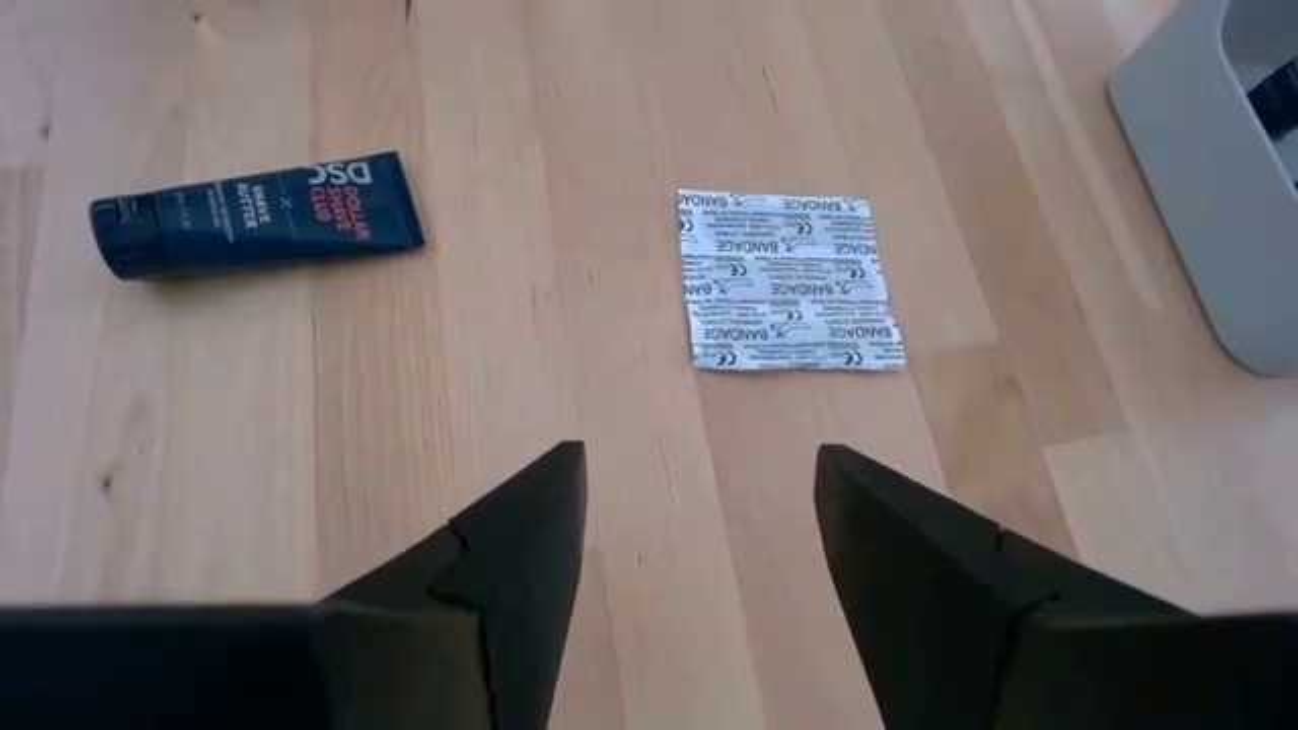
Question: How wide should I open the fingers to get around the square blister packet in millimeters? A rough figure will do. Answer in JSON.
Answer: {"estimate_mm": 90}

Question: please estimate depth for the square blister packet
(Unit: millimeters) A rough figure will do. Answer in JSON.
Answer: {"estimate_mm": 281}

